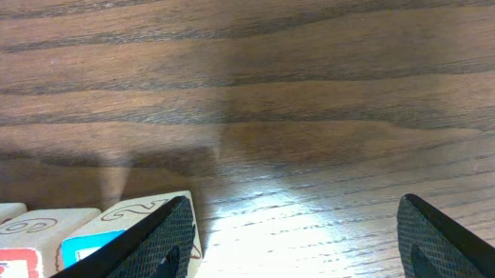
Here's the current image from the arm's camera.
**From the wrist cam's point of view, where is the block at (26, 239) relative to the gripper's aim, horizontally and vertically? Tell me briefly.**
Approximately 8.2 cm left and 0.6 cm down.

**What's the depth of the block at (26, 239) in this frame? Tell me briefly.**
Estimated at 9.5 cm.

